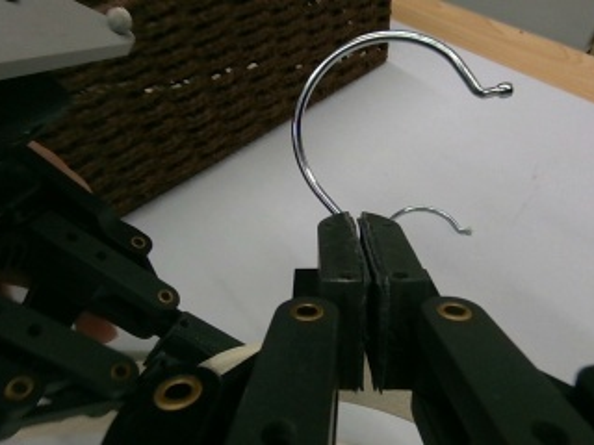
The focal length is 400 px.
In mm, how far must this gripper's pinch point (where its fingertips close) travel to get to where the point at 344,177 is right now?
175

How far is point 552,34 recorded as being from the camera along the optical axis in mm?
1202

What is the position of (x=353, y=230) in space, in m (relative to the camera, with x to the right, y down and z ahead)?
(0.014, 0.002, 0.095)

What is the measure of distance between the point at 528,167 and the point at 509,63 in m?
0.158

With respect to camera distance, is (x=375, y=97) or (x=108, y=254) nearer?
(x=108, y=254)

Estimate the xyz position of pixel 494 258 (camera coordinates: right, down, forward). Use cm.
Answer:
(11.4, 2.1, 22.6)

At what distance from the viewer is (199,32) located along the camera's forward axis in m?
0.238

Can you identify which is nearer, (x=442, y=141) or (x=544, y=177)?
(x=544, y=177)

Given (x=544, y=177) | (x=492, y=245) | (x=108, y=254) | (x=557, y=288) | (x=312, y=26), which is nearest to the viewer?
(x=108, y=254)

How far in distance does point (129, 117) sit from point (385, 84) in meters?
0.207

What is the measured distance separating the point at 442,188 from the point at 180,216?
7.00 inches

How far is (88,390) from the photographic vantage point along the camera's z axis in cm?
10.5

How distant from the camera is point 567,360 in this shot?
0.187 meters

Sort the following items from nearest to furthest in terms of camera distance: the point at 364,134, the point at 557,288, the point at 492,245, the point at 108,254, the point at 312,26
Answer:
the point at 108,254 → the point at 557,288 → the point at 492,245 → the point at 312,26 → the point at 364,134

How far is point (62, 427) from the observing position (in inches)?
4.09

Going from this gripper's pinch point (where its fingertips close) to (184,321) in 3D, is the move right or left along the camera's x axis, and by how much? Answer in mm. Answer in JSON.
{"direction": "left", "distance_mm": 53}

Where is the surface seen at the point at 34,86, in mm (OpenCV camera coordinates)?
(-61, -32, 98)

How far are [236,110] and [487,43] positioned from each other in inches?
10.81

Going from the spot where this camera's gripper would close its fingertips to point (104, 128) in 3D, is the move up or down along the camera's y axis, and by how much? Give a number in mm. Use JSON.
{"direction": "up", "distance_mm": 61}

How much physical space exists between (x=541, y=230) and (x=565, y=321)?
0.058 metres

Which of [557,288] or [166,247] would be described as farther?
[166,247]

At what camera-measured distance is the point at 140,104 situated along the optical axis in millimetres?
242

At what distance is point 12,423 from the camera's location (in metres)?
0.091

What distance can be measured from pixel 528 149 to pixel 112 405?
0.938ft

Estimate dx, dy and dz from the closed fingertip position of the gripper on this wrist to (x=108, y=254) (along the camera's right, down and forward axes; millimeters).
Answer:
(-75, 4, 20)

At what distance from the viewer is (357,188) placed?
0.274 metres

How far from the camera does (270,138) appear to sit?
0.318 metres
